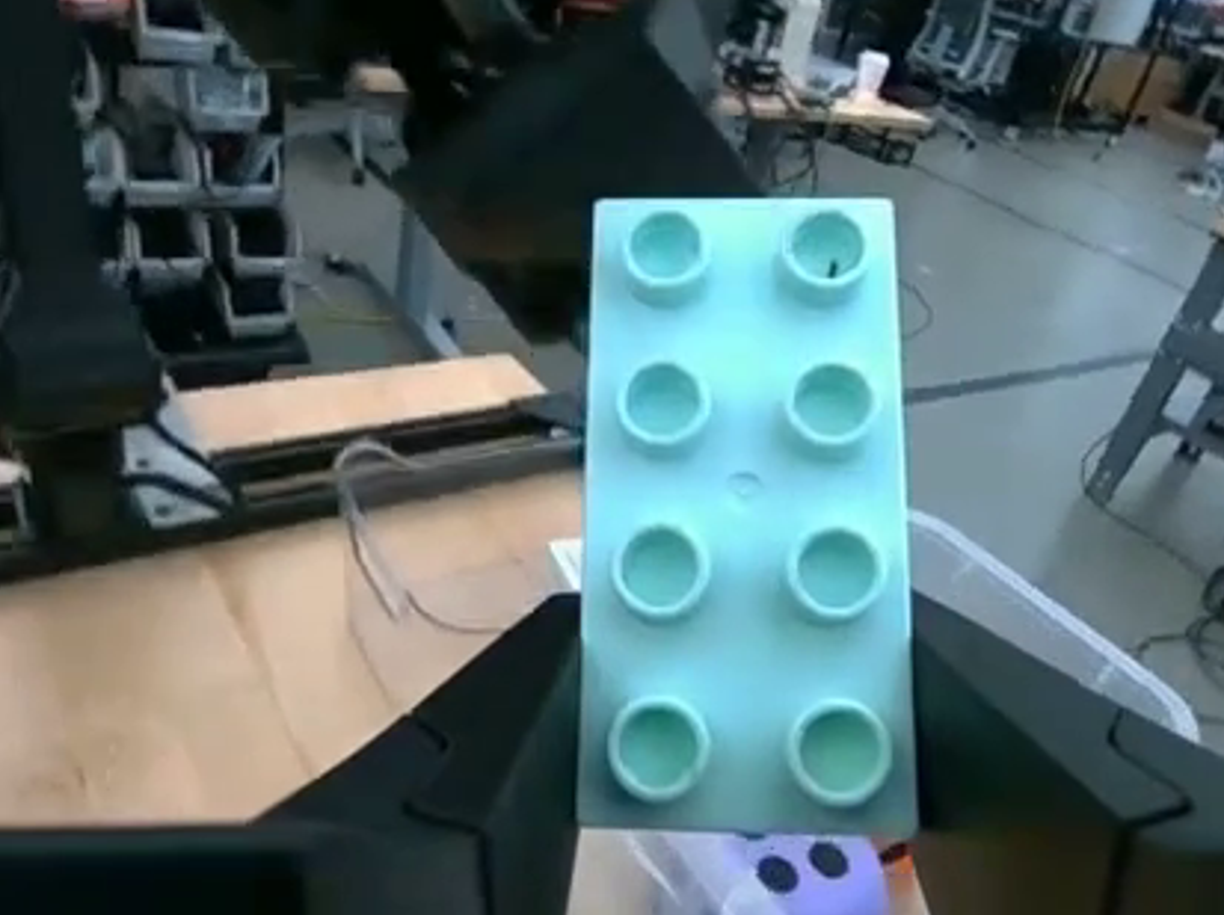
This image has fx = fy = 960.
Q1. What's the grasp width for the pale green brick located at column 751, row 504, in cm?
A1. approx. 3.2 cm

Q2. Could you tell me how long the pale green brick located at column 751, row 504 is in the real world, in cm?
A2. approx. 6.5 cm

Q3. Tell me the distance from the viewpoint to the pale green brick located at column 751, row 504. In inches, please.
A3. approx. 3.8 in

